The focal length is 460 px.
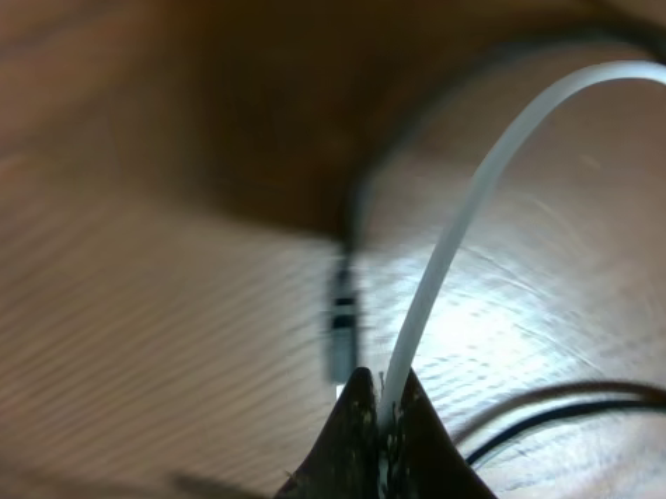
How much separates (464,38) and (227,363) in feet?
0.380

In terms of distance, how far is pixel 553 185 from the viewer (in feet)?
0.385

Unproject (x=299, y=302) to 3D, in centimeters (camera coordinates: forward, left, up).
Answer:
(13.7, 1.0, -1.6)

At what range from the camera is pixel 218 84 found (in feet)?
0.391

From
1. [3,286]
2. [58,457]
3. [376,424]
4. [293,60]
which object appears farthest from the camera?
[58,457]

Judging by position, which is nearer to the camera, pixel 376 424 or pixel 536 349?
pixel 376 424

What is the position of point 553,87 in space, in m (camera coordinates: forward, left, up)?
(0.109, -0.055, 0.041)

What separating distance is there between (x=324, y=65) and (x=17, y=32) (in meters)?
0.078

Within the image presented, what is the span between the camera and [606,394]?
136mm

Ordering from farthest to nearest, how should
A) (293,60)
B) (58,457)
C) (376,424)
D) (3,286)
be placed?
1. (58,457)
2. (3,286)
3. (293,60)
4. (376,424)

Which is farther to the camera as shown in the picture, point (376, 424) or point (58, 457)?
point (58, 457)

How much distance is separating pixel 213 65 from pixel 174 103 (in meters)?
0.015

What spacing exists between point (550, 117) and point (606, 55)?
0.062 feet

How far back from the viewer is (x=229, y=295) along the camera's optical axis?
139 mm

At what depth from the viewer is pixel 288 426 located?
6.02 inches

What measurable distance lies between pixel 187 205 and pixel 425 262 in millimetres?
69

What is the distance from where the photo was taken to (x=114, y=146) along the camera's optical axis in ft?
0.419

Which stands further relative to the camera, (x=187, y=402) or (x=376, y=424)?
(x=187, y=402)

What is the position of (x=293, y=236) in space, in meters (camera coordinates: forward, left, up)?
(0.130, 0.011, 0.004)

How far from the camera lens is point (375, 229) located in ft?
0.416

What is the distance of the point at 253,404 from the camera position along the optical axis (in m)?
0.151

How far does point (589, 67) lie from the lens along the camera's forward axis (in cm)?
10.7

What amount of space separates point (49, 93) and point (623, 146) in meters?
0.151
